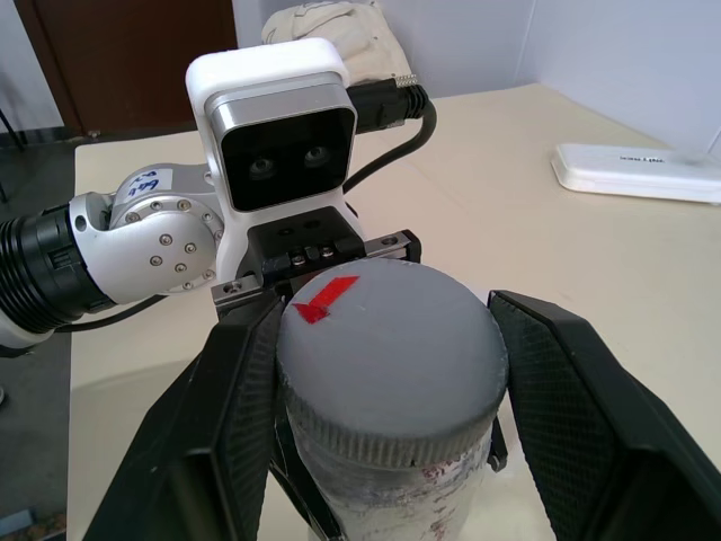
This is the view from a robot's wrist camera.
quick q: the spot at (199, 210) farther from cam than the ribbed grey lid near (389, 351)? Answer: yep
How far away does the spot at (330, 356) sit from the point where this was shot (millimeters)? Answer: 89 mm
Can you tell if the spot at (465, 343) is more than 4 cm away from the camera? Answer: yep
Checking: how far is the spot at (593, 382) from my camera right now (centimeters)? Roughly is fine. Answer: 6 cm
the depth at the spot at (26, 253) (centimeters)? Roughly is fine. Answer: 20 cm
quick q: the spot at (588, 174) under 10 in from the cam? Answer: nope
